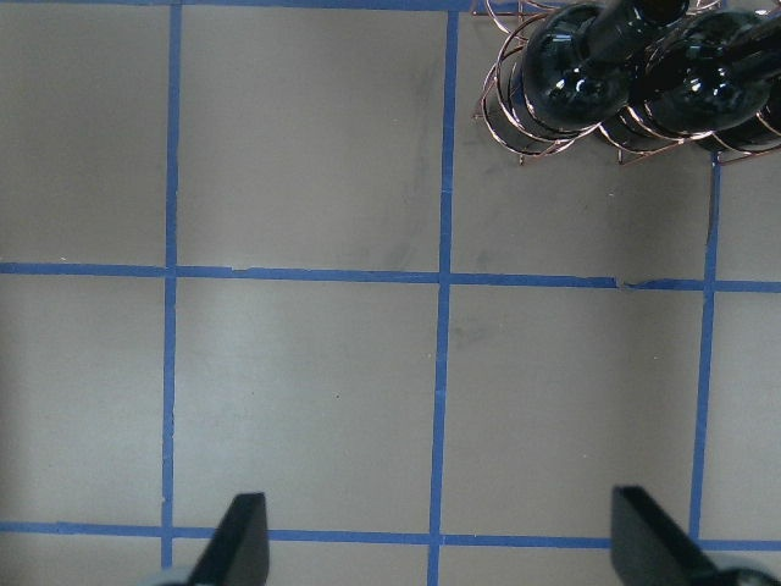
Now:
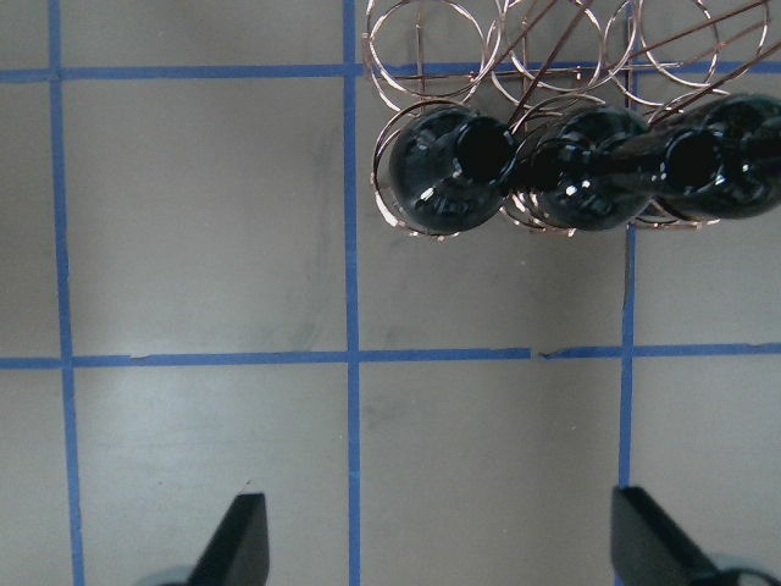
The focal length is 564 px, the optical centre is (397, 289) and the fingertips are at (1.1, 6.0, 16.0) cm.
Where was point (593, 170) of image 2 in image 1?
[726, 59]
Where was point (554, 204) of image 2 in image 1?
[677, 103]
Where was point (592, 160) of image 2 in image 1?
[724, 51]
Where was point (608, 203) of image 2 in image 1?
[733, 95]
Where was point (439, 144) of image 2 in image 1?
[581, 31]
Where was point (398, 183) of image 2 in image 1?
[533, 78]
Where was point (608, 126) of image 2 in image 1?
[731, 23]
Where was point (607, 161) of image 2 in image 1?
[739, 51]
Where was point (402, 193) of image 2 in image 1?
[536, 86]
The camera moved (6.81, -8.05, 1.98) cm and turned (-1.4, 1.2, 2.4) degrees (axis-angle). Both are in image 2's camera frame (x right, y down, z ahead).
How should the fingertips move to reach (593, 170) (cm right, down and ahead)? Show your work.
Same point in image 1: (726, 59)
Lens distortion: small
Without the rotation = (726, 59) rotated by (1.4, -1.2, -2.4) degrees = (704, 32)
Disparity in y = 32 − 170 = -138 px
Pixels from centre = 32 − 289 = -257 px
Depth = (focal length × move down − pixels from centre × move ahead) / disparity = (564 × (-8.05) − (-257) × 1.98) / (-138) = (-4540.2 − (-508.86)) / (-138) = -4031.34 / (-138) = 29.2 cm
Right of the camera = (x − centre x) × depth / focal length = (593 − 397) × 29.2 / 564 = 10.1 cm
Down from the camera = (y − centre y) × depth / focal length = (170 − 289) × 29.2 / 564 = -6.2 cm
Offset = (right, down, depth) − fingertips = (10.1, -6.2, 29.2) − (1.1, 6.0, 16.0) = (9.0, -12.2, 13.2) cm
Would closing now pinch that exact spot? no
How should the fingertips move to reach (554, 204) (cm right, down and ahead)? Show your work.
Same point in image 1: (677, 103)
Lens distortion: small
Without the rotation = (677, 103) rotated by (1.4, -1.2, -2.4) degrees = (656, 78)
Disparity in y = 78 − 204 = -126 px
Pixels from centre = 78 − 289 = -211 px
Depth = (focal length × move down − pixels from centre × move ahead) / disparity = (564 × (-8.05) − (-211) × 1.98) / (-126) = (-4540.2 − (-417.78)) / (-126) = -4122.42 / (-126) = 32.7 cm
Right of the camera = (x − centre x) × depth / focal length = (554 − 397) × 32.7 / 564 = 9.1 cm
Down from the camera = (y − centre y) × depth / focal length = (204 − 289) × 32.7 / 564 = -4.9 cm
Offset = (right, down, depth) − fingertips = (9.1, -4.9, 32.7) − (1.1, 6.0, 16.0) = (8.0, -10.9, 16.7) cm
Would closing now pinch that exact spot? no
